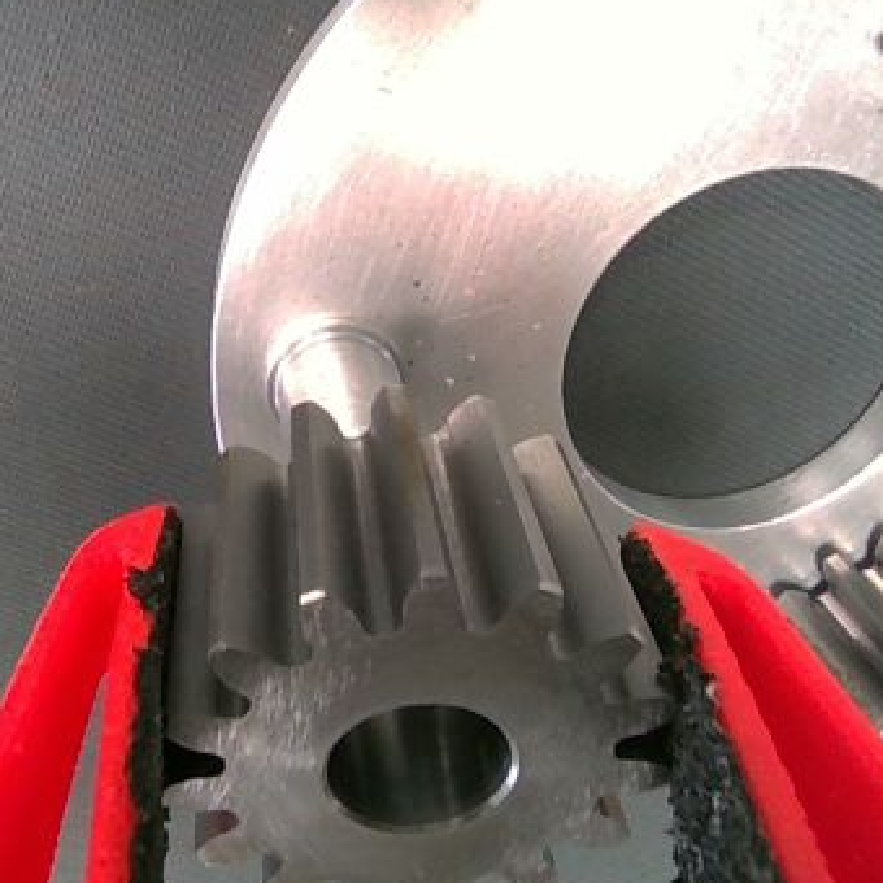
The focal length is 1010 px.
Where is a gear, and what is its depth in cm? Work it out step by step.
Position in the image: (411, 673)
Edge pixels: (175, 653), (650, 653)
Size in pixels = 650 − 175 = 475 px
Physical size ≈ 3.7 cm
Depth = focal length × physical size / size in pixels = 1010 × 3.7 / 475 = 7.9 cm
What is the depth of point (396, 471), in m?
0.08
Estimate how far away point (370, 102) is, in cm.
11.5
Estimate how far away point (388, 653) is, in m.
0.08
